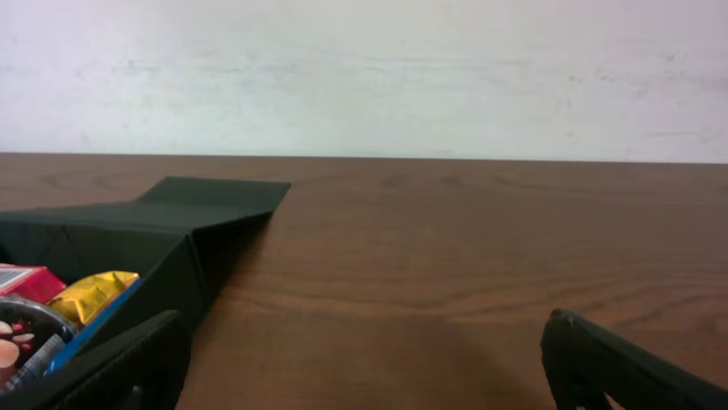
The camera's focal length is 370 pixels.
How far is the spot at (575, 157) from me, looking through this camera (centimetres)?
59.8 centimetres
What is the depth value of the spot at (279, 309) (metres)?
0.329 metres
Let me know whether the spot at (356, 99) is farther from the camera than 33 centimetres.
yes
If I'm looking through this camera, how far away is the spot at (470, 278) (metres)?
0.359 metres
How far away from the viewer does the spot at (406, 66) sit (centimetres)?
55.2 centimetres
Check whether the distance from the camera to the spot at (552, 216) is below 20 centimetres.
no
